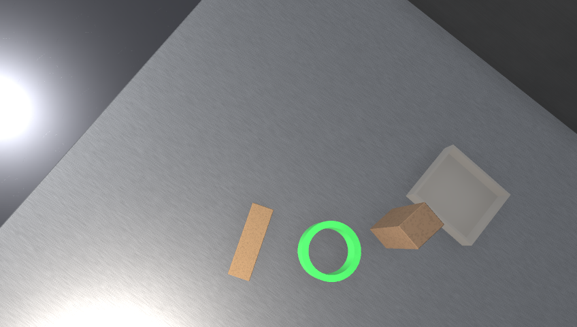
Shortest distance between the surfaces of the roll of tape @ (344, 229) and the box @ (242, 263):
6.0 centimetres
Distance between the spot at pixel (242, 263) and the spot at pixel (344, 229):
17.5 centimetres
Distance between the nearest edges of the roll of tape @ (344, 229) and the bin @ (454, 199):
12.3 centimetres
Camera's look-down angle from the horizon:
79°
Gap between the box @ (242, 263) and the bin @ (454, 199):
23.6 centimetres
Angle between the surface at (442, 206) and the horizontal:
0°
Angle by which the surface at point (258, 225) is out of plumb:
90°
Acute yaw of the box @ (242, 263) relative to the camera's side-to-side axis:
71°
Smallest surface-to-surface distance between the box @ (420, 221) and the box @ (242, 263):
17.1 centimetres
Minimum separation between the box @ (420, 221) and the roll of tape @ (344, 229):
3.6 centimetres
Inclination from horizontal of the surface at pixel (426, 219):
0°
